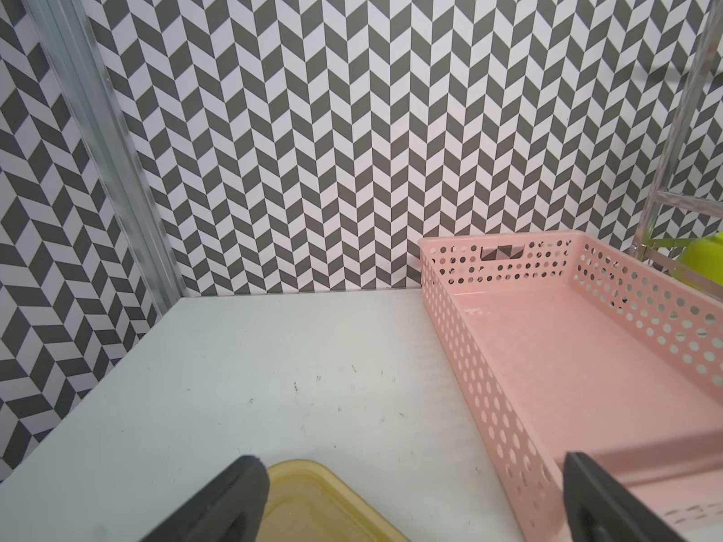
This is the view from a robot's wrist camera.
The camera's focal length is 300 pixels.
pixel x=76, y=128 range from camera - 36.6 centimetres
camera-to-pixel x=177, y=269 distance - 48.6 centimetres
viewer distance to pixel x=254, y=316 - 42.0 centimetres
depth of pixel x=123, y=492 - 23.4 centimetres
sensor-to-pixel x=212, y=280 distance - 49.8 centimetres
camera-to-pixel x=95, y=345 distance - 37.9 centimetres
Euclidean pixel x=123, y=492–pixel x=177, y=269 - 31.6 centimetres
camera-to-pixel x=119, y=226 distance - 42.0 centimetres
